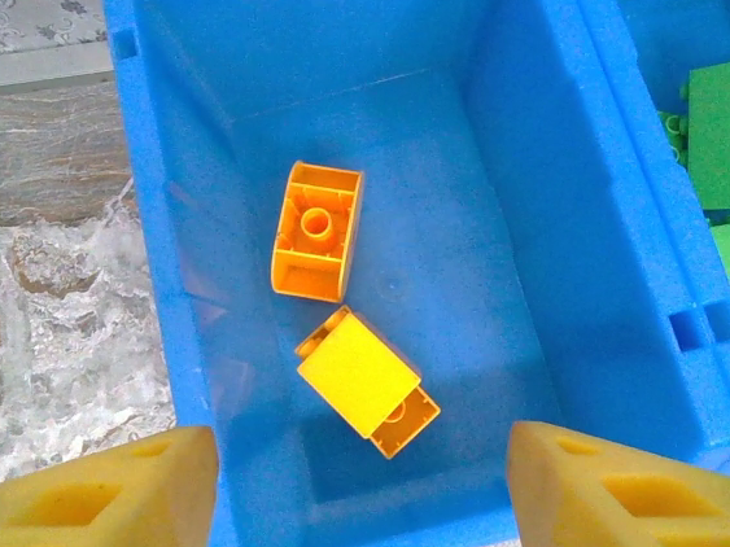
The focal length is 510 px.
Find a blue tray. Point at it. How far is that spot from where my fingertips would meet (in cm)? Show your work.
Where the fingertips would meet: pixel (359, 452), depth ≈ 9.3 cm
Blue tray: pixel (520, 266), depth ≈ 25.1 cm
Forward = object depth - fingertip depth = 25.1 - 9.3 = 15.8 cm
Right of the fingertips ≈ 8.2 cm
Down from the fingertips ≈ -3.3 cm
Distance = sqrt(forward^2 + right^2 + down^2) = sqrt(15.8^2 + 8.2^2 + (-3.3)^2) = 18.1 cm
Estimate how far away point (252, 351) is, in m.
0.204
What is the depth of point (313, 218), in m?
0.225
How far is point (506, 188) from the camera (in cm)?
24.5
